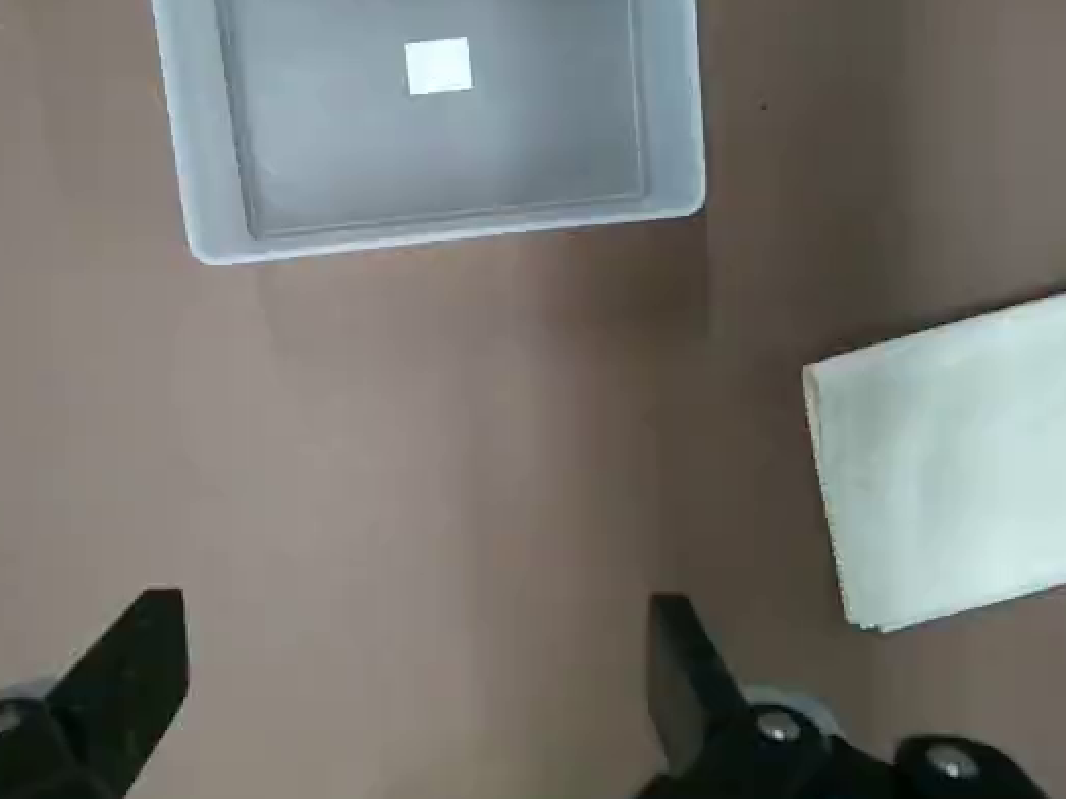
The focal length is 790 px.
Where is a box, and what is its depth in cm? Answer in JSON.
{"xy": [431, 64], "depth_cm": 57.3}
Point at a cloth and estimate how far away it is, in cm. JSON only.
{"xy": [971, 463], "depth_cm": 60.6}
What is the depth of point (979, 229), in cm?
59.2
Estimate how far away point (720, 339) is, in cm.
60.4
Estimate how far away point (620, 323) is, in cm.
60.1
